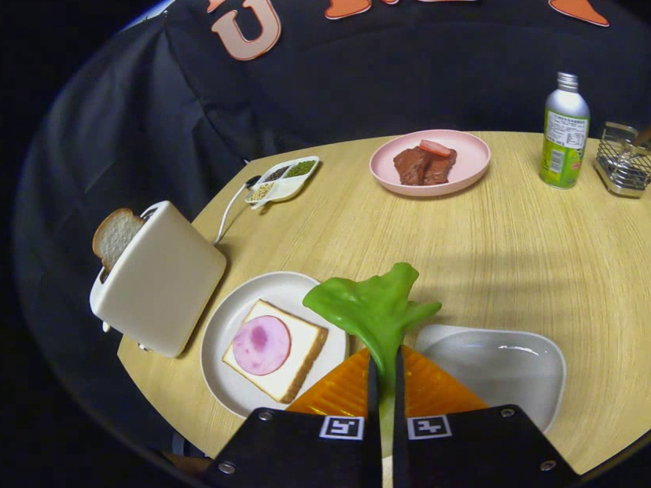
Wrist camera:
Give the depth of the bread at [301, 341] relative to the camera. about 246 mm
Looking at this photo, what's the depth of the surface at [226, 290]? about 392 mm
Quick check: how far is the surface at [472, 264] from the bread at [301, 341]? about 202 mm
Between the leafy greens at [374, 309] and the surface at [541, 200], what's the distance? about 279 mm
How far from the camera would you say the surface at [402, 137] is? about 446 mm
Please report the distance between the lens and the leafy greens at [374, 309]. about 152 mm
Measure how far the surface at [226, 290] and the surface at [315, 276] are from each other. about 165 mm
